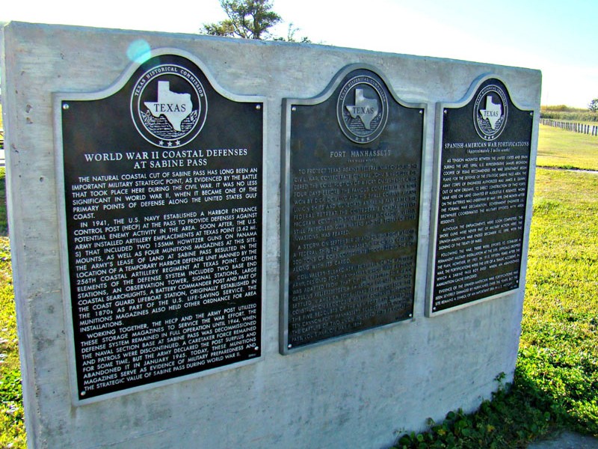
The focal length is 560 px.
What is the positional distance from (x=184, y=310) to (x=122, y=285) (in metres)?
0.43

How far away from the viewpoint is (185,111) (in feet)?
10.5

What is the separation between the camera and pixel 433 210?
4500 mm

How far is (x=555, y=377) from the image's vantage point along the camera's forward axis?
18.7ft

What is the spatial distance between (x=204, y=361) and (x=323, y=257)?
3.53 ft

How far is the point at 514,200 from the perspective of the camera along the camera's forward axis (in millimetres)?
5082

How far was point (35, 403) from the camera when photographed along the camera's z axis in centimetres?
313

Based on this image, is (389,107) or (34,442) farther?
(389,107)

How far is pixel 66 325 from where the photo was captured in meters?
3.05

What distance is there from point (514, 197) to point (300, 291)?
7.84 feet

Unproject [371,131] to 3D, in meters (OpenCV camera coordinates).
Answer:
(0.51, -0.66, 3.99)

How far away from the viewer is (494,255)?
16.6 feet

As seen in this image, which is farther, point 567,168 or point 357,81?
point 567,168

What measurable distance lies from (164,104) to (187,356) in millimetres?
1530

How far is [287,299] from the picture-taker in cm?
381

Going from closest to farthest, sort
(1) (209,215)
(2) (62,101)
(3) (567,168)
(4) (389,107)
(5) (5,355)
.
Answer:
1. (2) (62,101)
2. (1) (209,215)
3. (4) (389,107)
4. (5) (5,355)
5. (3) (567,168)

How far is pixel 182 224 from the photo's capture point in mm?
3281

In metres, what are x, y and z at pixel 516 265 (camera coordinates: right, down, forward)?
(2.05, 0.38, 5.27)

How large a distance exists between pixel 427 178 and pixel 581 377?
2.92 m

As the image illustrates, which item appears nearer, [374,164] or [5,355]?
[374,164]

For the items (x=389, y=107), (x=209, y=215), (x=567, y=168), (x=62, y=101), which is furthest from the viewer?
(x=567, y=168)

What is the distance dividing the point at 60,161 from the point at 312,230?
5.50ft

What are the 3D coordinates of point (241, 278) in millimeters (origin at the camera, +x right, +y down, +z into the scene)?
(-366, 342, 3586)
